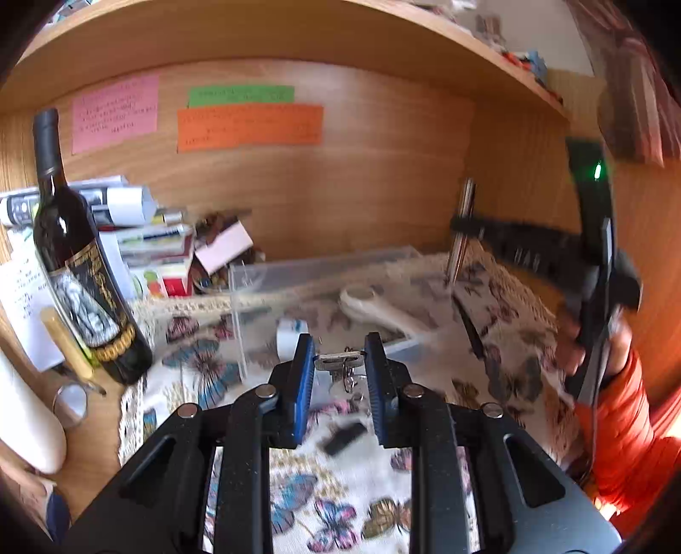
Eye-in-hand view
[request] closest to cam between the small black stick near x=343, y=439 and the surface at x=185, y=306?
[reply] The small black stick near x=343, y=439
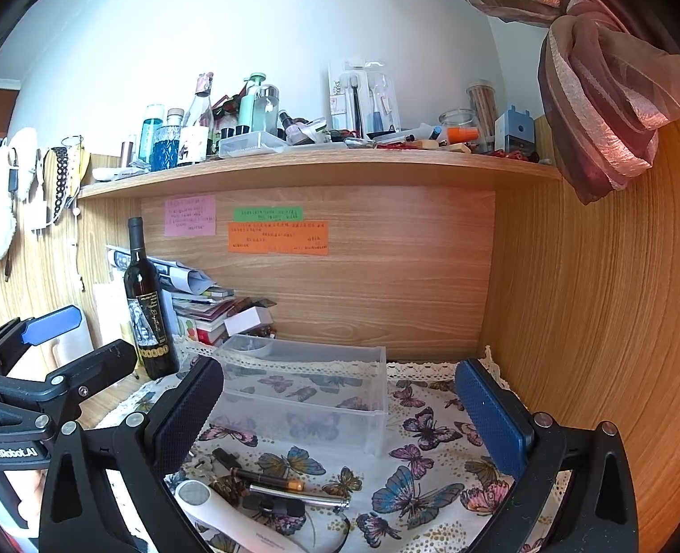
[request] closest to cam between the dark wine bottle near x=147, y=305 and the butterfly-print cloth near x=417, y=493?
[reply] The butterfly-print cloth
